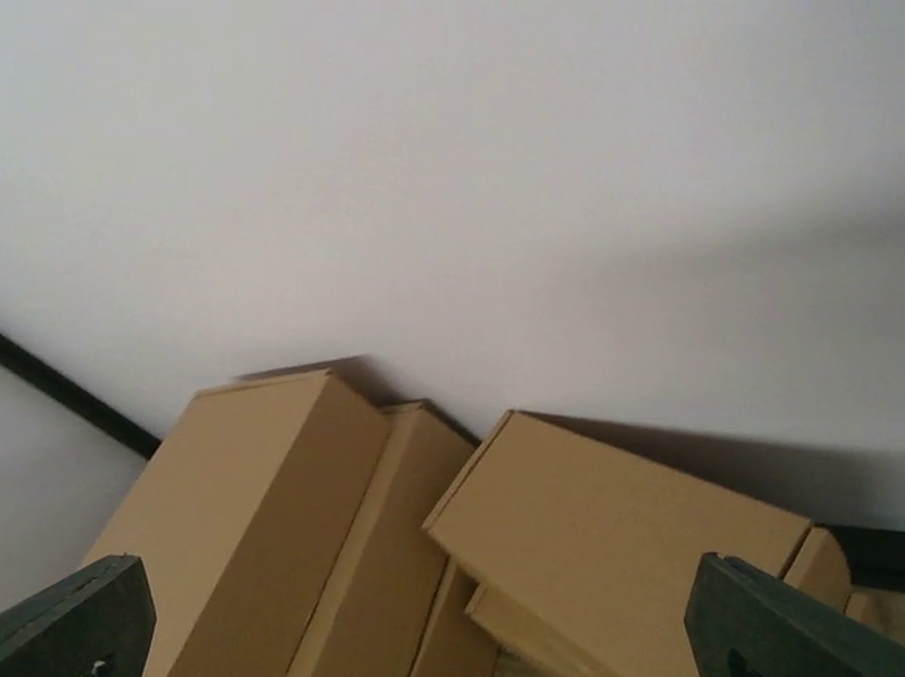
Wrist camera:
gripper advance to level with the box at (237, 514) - 19.9 cm
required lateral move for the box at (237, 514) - Left
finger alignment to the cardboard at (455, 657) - 2.4 cm right, then 24.2 cm down
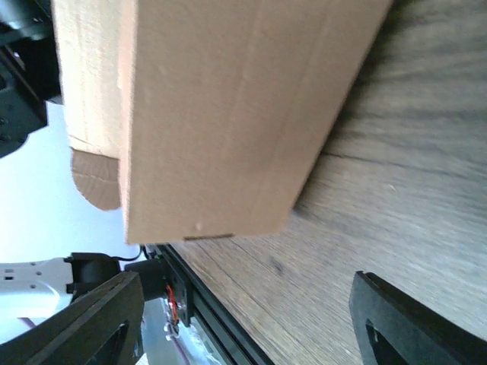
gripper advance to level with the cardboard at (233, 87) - 4.5 cm
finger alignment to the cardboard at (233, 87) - 0.5 cm left, then 5.7 cm up
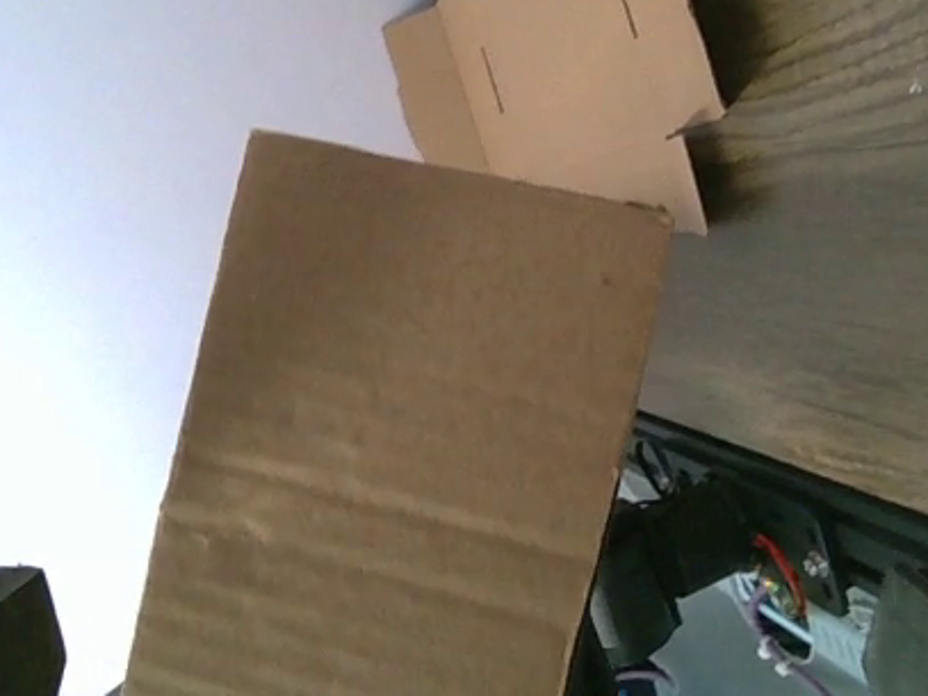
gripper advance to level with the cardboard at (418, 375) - 1.5 cm
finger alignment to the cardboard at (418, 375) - 0.6 cm left, then 2.1 cm up
